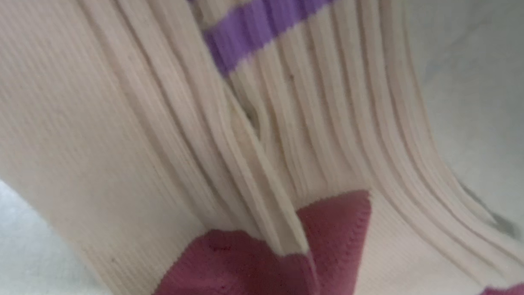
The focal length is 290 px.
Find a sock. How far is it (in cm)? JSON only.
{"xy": [44, 35], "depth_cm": 7.0}
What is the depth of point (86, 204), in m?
0.095
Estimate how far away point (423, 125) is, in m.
0.116
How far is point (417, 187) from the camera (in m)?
0.125
